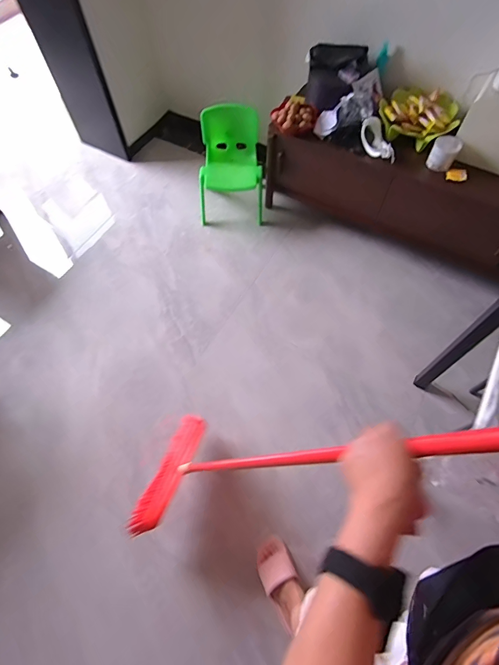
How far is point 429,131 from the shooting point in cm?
121.5

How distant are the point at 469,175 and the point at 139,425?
1.457 metres

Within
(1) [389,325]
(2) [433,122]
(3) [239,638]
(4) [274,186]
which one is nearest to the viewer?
(3) [239,638]

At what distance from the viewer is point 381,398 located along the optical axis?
1321 millimetres

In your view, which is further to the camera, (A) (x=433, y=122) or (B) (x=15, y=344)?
(B) (x=15, y=344)

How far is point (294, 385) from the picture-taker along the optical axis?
4.352 feet

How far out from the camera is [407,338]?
4.637 ft

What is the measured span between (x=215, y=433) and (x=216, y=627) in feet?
1.891

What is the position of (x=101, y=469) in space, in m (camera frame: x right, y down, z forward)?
(-0.543, 0.504, 1.312)

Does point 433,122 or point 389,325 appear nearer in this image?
point 433,122

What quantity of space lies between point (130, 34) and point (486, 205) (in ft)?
5.347

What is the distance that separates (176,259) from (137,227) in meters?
0.305

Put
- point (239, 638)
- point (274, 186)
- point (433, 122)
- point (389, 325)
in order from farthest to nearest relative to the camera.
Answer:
point (274, 186) → point (389, 325) → point (433, 122) → point (239, 638)

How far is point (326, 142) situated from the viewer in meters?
1.332

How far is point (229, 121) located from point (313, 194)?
46.8 cm

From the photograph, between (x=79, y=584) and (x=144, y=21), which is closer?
(x=79, y=584)

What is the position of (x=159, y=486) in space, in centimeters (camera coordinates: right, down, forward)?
(-26.9, 46.5, 107.6)

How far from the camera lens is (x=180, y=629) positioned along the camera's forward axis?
3.703ft

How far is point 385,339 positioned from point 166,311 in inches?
35.73

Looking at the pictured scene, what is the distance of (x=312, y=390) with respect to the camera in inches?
51.98

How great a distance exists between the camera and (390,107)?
4.125ft

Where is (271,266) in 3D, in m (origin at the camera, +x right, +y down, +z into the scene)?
(0.098, -0.289, 1.572)

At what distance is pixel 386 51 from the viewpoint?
124.3cm
